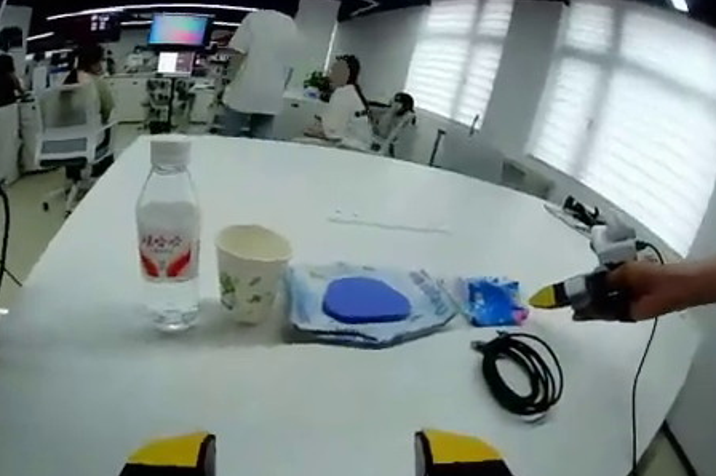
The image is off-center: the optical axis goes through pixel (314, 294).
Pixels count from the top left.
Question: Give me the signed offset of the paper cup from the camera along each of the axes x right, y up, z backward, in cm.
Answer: -5.6, 0.5, -29.6

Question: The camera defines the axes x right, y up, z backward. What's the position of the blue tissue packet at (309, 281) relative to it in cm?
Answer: -0.7, 0.5, -39.2

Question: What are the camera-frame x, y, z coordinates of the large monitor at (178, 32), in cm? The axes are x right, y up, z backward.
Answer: -126.7, 234.7, -228.1

